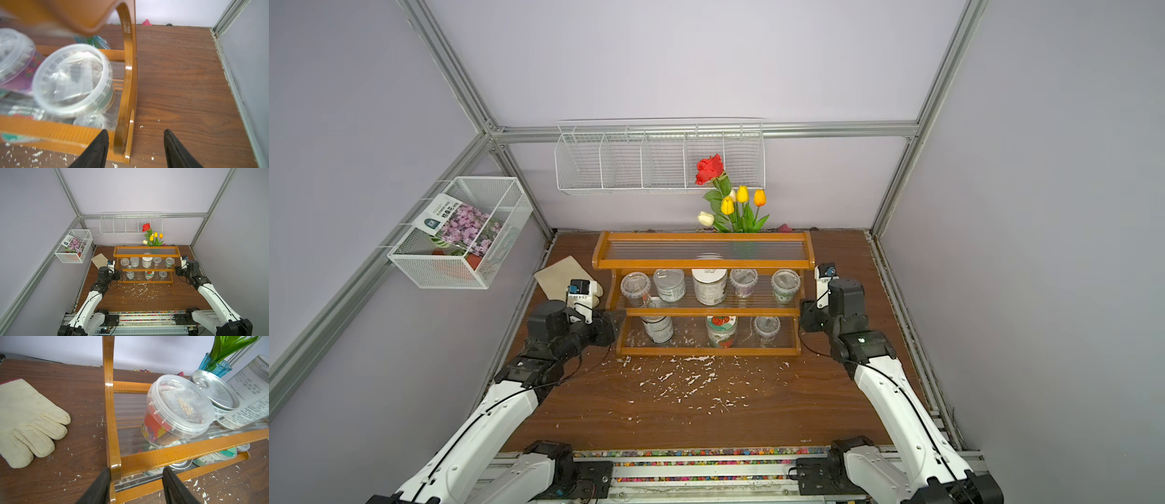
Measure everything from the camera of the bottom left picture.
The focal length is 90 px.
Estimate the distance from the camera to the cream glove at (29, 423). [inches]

roughly 9.1 in

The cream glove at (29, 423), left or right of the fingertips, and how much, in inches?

left: 10.2 in

